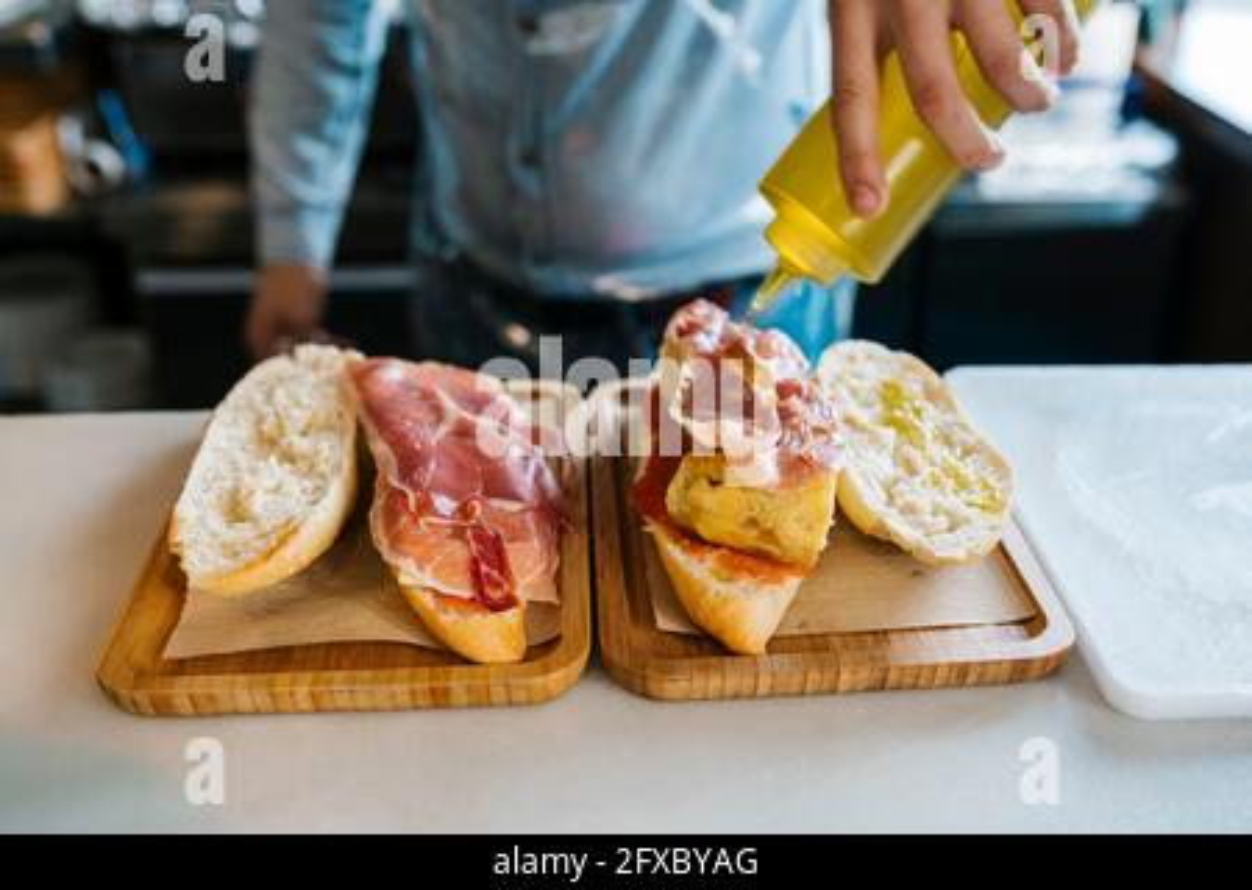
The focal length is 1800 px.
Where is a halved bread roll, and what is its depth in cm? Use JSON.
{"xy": [271, 476], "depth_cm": 83.3}
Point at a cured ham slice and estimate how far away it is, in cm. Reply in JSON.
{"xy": [460, 485], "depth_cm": 80.9}
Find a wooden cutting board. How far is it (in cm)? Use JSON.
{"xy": [338, 663], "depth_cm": 76.1}
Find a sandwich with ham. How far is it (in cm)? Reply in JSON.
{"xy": [738, 474], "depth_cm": 76.0}
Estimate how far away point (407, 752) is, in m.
0.74
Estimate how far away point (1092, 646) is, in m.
0.78
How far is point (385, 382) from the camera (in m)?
0.87
